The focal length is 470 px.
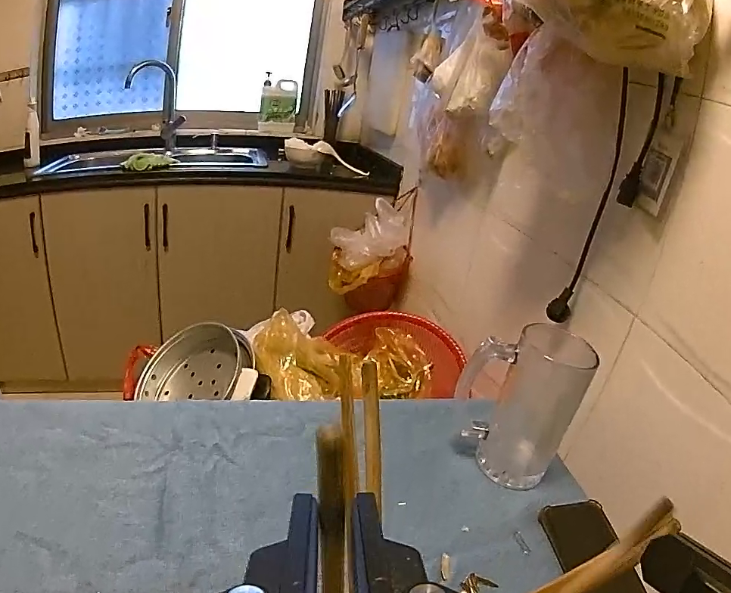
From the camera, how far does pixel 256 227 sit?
133.3 centimetres

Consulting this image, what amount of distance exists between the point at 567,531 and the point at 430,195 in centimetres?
93.0

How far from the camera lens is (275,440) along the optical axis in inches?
16.71

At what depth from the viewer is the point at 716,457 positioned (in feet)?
1.239

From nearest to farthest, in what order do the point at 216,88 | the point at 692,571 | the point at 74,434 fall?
the point at 692,571
the point at 74,434
the point at 216,88

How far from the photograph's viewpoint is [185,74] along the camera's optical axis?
1.646 m

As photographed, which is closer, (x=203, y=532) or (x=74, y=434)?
(x=203, y=532)

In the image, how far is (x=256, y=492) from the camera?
0.362 meters

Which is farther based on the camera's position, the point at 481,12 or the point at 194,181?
the point at 194,181

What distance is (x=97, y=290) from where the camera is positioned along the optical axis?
1278 millimetres

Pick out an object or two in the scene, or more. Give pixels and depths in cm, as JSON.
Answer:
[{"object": "upright chopstick", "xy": [330, 467], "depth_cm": 10.8}, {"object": "blue cloth-covered table", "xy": [65, 551], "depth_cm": 25.9}]

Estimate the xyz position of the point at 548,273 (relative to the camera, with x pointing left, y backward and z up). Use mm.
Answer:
(-295, -715, 46)

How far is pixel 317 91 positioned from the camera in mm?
1746

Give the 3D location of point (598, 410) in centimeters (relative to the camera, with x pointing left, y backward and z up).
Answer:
(-32.6, -57.5, -14.3)

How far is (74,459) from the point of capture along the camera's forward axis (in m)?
0.344

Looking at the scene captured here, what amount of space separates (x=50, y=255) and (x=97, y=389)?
51.5cm

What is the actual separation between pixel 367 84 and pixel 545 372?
1480mm

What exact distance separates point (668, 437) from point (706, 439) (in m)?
0.058
